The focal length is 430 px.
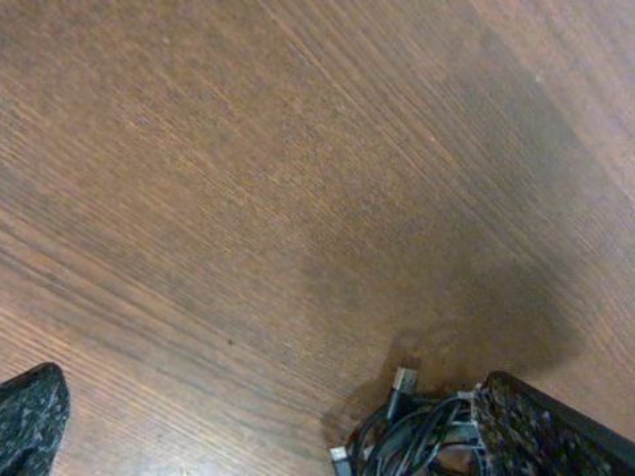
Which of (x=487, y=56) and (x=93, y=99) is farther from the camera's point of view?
(x=487, y=56)

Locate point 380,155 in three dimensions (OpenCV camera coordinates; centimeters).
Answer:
(3.4, -4.6, 24.3)

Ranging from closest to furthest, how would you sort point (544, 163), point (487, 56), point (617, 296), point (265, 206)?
point (265, 206) → point (487, 56) → point (544, 163) → point (617, 296)

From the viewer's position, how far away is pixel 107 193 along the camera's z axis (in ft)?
0.598

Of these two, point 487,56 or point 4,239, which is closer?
point 4,239

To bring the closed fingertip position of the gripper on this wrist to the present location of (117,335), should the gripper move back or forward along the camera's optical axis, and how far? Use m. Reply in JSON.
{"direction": "forward", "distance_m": 0.092}

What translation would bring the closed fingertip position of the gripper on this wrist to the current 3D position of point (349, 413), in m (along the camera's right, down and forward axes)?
(0.027, 0.065, 0.149)

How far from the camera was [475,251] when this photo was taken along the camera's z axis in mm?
278

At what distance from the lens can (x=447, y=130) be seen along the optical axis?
0.262m

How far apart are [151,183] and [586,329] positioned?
319 mm

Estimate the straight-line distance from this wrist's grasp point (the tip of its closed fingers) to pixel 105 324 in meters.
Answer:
0.125

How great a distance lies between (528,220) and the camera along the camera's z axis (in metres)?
0.296

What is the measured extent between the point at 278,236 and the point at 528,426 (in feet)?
0.501

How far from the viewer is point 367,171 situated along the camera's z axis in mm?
239

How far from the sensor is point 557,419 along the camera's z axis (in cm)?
7.6

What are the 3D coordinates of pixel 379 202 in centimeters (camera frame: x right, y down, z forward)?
(3.4, -2.0, 24.4)

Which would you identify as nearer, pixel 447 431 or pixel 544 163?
pixel 447 431

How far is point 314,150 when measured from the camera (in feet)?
0.738

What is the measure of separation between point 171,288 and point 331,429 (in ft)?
0.392

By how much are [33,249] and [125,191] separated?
4.5 centimetres

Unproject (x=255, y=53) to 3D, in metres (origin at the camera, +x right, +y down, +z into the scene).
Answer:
(-0.030, -0.090, 0.208)

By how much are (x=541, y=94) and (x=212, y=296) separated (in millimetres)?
251

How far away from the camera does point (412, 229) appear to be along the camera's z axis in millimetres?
255

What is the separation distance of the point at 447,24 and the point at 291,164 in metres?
0.132

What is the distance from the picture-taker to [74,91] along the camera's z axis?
6.86 inches

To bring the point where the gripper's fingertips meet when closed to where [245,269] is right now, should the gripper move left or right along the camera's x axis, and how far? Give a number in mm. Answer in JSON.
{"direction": "left", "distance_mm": 27}

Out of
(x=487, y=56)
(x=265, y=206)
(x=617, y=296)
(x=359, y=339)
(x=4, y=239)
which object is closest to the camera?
(x=4, y=239)
